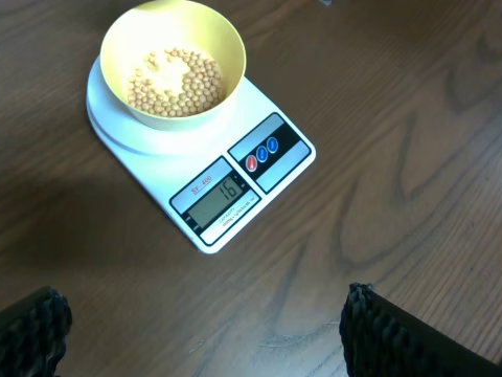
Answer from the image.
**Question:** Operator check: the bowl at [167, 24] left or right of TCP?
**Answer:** Left.

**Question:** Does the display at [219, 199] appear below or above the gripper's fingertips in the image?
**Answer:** Above.

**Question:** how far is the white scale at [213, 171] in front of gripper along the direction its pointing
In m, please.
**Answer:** 0.221 meters.

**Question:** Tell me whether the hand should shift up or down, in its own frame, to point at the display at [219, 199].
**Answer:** Down.

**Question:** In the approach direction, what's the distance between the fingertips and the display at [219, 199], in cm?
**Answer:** 20.5 centimeters.

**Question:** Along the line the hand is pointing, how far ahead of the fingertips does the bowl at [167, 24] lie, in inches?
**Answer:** 10.9 inches.

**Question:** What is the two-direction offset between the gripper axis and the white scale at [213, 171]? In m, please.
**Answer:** 0.005 meters to the right and 0.053 meters down.

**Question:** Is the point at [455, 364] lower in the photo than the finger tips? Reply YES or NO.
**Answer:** YES.

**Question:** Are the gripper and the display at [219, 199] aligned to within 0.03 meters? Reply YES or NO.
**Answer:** NO.

